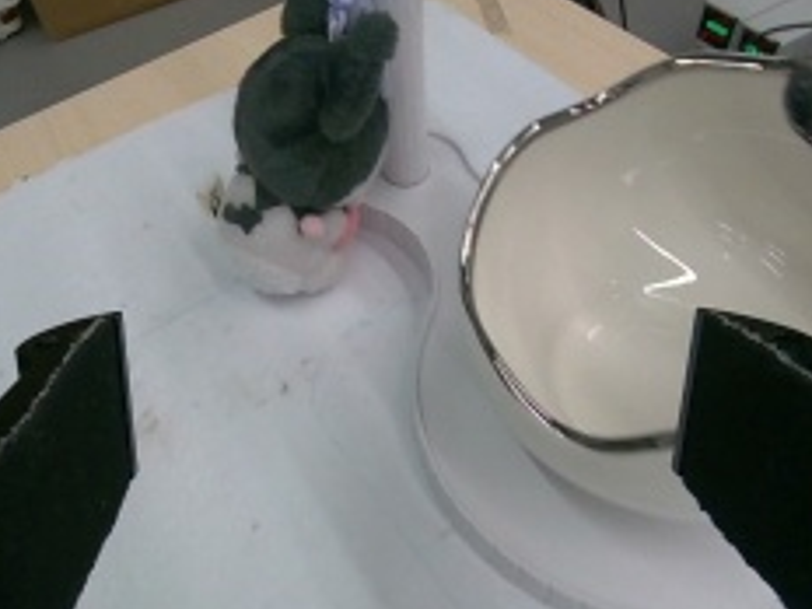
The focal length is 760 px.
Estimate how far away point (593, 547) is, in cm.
23.0
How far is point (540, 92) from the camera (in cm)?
38.2
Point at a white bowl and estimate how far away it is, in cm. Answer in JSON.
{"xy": [663, 204], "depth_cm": 25.4}
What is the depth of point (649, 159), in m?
0.247
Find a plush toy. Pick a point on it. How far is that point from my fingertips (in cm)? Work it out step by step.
Where the fingertips would meet: at (384, 372), depth ≈ 11.2 cm
Plush toy: at (313, 110), depth ≈ 25.7 cm
Forward = object depth - fingertip depth = 25.7 - 11.2 = 14.5 cm
Right of the fingertips ≈ -1.3 cm
Down from the fingertips ≈ -8.0 cm
Distance = √(forward² + right² + down²) = √(14.5² + (-1.3)² + (-8.0)²) = 16.6 cm
